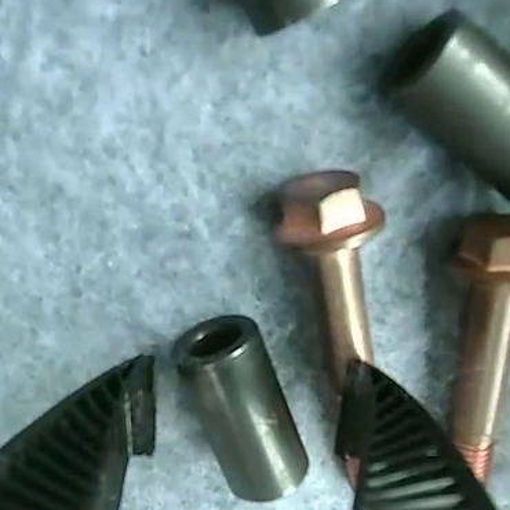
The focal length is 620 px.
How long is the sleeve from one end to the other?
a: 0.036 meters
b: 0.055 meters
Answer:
a
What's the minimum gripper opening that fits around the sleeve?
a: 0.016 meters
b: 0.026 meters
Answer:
a
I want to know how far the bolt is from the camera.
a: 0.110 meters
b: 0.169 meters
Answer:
a
